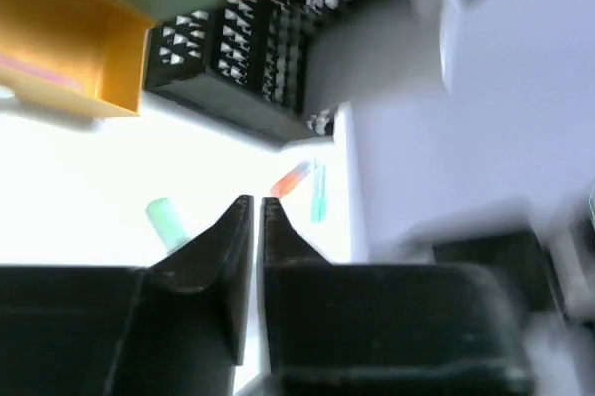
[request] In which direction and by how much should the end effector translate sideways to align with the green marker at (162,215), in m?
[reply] 0.108 m left, roughly.
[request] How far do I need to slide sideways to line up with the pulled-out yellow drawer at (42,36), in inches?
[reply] 7.3 in left, roughly.
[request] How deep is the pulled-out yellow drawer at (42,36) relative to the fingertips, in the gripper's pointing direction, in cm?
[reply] It's 19.9 cm.
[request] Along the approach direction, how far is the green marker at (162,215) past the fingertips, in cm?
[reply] Still 12.9 cm.
